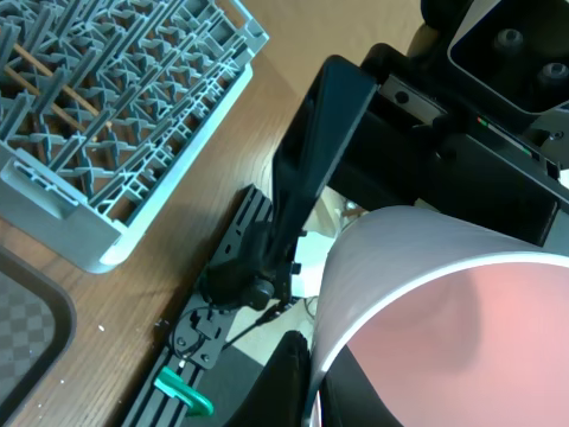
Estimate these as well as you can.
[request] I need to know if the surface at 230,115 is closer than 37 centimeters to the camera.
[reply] no
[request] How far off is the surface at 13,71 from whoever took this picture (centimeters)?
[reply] 42.8 centimeters
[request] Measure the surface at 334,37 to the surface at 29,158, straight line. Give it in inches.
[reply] 25.3 inches
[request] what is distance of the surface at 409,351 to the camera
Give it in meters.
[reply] 0.126 meters
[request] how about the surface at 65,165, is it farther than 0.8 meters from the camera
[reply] no
